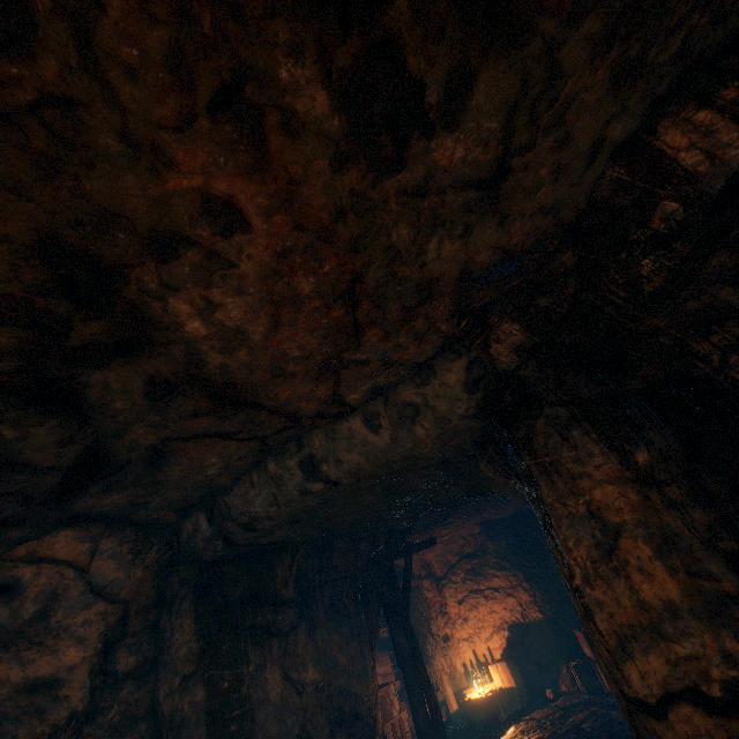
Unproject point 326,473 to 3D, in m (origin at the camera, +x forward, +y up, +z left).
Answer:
(5.32, -1.51, 0.62)

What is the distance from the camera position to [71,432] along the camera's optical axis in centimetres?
358

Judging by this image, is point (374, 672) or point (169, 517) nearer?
point (169, 517)

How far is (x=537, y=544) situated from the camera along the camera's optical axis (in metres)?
11.9

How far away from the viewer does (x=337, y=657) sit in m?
7.13

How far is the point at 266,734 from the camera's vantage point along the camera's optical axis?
211 inches

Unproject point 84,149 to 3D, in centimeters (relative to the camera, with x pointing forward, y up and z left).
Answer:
(196, 117, 151)

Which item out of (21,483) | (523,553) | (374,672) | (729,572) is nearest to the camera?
(729,572)

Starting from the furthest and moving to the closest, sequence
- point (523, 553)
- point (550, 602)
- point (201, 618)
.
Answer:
point (523, 553) → point (550, 602) → point (201, 618)

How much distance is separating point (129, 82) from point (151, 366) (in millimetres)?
2313

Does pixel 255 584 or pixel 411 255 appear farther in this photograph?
pixel 255 584

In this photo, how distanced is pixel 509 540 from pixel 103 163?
13568mm

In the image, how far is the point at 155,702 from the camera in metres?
5.47

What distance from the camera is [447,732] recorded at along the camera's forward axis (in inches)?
395

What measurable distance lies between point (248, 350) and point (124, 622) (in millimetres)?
5016

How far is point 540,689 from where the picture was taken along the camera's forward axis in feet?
34.3

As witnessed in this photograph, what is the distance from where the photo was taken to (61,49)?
165 centimetres

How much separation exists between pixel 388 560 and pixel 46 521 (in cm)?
676

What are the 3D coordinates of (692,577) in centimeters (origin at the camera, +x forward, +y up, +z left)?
(283, -160, -247)

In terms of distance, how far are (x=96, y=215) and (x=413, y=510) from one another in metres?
7.14

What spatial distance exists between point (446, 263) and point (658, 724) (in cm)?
399

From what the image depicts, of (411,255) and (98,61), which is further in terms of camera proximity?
(411,255)

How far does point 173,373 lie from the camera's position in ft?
11.9
